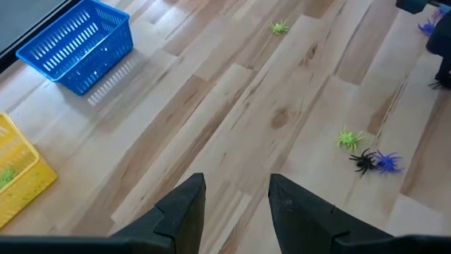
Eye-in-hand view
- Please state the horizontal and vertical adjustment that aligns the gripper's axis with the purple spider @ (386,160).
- Right by 18.8 cm, down by 6.6 cm.
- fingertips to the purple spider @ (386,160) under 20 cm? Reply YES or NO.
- NO.
